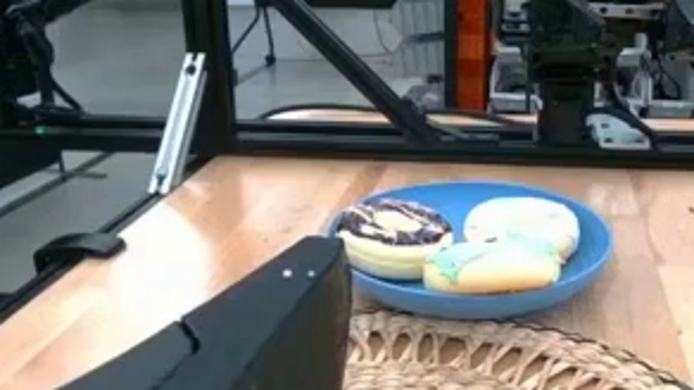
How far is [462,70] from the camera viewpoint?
253.8 centimetres

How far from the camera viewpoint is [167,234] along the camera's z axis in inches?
24.79

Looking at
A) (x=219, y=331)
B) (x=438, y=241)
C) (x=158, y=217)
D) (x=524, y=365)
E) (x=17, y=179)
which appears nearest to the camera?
(x=219, y=331)

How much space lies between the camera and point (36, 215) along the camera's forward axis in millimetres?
3092

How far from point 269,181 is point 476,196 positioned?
213mm

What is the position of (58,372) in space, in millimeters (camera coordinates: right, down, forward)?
(-155, 95, 455)

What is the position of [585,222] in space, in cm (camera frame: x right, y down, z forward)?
(17.0, 2.0, 53.4)

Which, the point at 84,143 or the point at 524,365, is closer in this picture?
the point at 524,365

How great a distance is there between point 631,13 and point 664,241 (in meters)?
0.174

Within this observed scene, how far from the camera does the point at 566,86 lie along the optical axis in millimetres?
714

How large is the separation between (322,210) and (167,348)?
1.930 ft

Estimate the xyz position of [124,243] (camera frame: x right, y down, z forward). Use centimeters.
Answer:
(-16.4, 3.5, 61.1)

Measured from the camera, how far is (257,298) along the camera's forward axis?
8.3cm

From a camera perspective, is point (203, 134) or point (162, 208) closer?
point (162, 208)

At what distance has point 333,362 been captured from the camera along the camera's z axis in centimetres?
9.6

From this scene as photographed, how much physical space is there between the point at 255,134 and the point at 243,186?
0.413ft

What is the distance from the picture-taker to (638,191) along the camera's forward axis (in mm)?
662

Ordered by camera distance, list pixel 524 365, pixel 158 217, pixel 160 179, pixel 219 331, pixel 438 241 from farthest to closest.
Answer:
pixel 160 179 > pixel 158 217 > pixel 438 241 > pixel 524 365 > pixel 219 331

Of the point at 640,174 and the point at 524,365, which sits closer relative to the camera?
the point at 524,365

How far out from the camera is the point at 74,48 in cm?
461.5

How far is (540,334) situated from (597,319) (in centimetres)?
4.6

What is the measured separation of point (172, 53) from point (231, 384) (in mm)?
4523

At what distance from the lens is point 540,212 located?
0.526 meters
